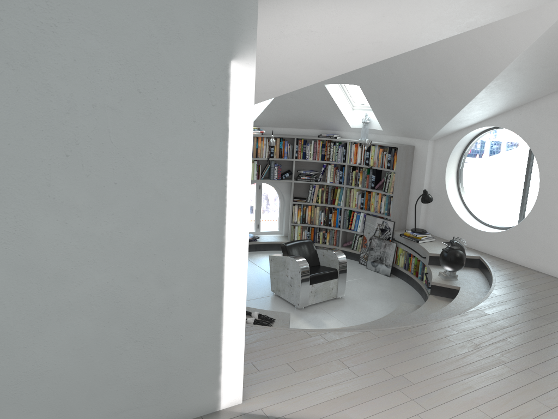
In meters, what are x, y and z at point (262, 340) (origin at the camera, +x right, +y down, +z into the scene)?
(-0.14, 1.23, 4.07)

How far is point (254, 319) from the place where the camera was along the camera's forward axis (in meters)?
4.73

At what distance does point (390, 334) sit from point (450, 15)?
267cm

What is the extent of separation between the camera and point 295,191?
879 cm

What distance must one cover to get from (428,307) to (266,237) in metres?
3.76

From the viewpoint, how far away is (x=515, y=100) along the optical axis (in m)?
5.95

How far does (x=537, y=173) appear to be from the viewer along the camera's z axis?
38725 millimetres

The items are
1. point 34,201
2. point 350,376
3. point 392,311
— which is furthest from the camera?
point 392,311

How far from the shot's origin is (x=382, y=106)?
23.5 ft

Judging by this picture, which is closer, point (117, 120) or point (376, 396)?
point (117, 120)

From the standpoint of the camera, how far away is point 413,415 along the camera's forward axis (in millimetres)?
3200

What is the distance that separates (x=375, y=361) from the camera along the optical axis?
3831mm

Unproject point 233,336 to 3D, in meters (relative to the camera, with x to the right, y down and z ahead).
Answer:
(-0.29, 0.91, 3.09)

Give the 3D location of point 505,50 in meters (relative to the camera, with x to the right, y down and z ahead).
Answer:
(2.10, -1.34, 4.47)

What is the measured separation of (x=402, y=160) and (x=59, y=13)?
612 cm

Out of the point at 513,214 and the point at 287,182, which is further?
the point at 513,214

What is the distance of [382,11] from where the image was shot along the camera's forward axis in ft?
10.5

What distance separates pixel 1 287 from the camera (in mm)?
2336

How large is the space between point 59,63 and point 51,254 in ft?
3.07

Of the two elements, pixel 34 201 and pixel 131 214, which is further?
pixel 131 214

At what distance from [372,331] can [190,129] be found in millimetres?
2652

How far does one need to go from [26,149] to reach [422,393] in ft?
9.81

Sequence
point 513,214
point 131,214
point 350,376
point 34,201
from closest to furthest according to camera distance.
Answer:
point 34,201 → point 131,214 → point 350,376 → point 513,214
